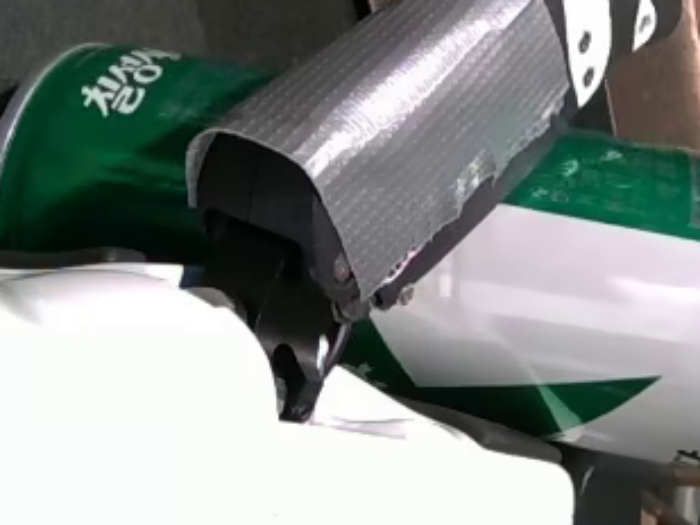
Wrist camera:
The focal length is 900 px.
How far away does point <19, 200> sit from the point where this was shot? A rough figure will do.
15 cm

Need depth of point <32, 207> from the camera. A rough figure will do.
15 cm

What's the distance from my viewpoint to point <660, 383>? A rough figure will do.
13 cm

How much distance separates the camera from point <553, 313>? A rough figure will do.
13 cm

